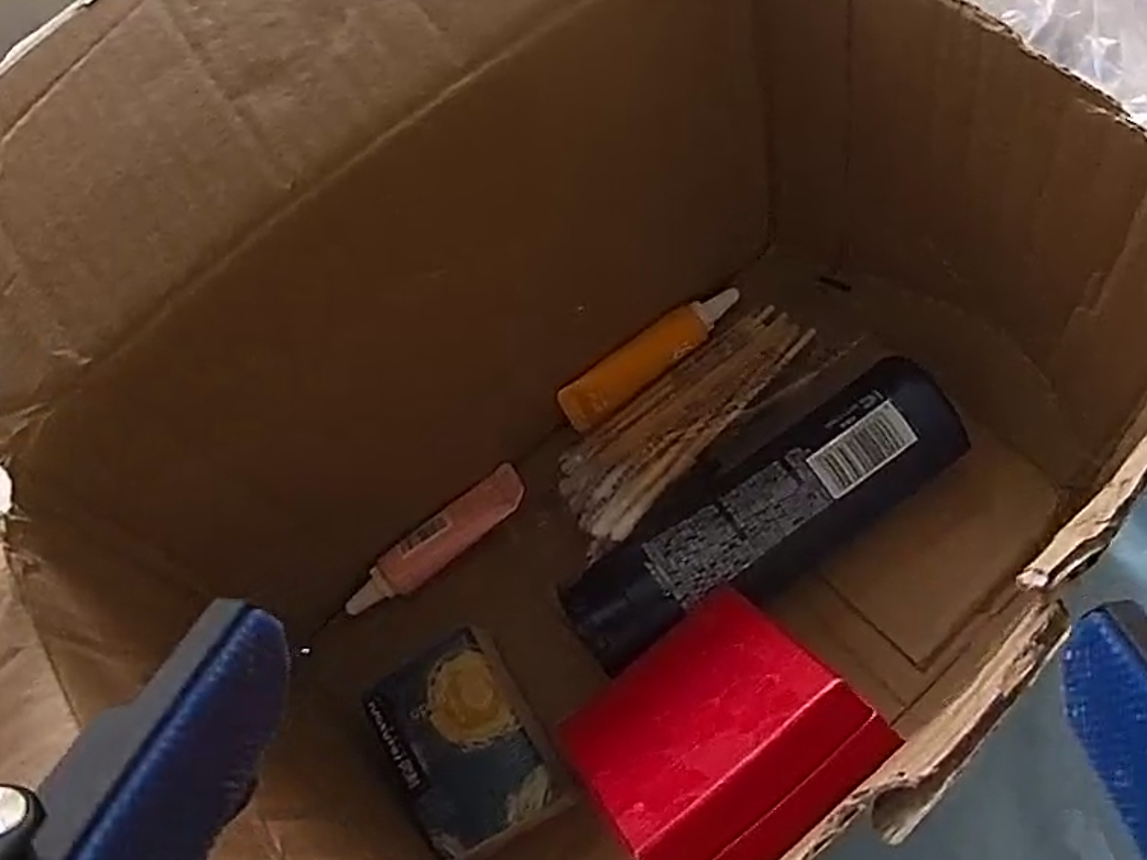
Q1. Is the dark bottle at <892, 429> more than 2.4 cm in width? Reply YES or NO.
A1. YES

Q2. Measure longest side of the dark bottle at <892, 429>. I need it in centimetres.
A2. about 13.3 cm

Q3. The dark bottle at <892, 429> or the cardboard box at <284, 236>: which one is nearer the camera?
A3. the cardboard box

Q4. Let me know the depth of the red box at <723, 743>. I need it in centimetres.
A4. about 21.3 cm

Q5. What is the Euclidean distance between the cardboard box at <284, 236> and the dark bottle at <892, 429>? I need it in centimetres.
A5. about 18.3 cm

